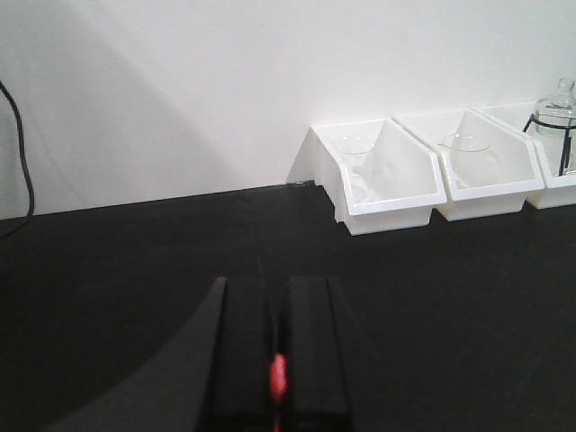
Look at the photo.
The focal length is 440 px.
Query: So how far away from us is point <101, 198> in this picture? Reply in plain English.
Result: Roughly 80.9 cm.
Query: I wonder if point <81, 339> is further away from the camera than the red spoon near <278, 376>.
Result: Yes.
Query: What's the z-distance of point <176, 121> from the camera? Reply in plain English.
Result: Around 77.2 cm.
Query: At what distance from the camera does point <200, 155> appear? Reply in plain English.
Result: Somewhere near 80.9 cm.
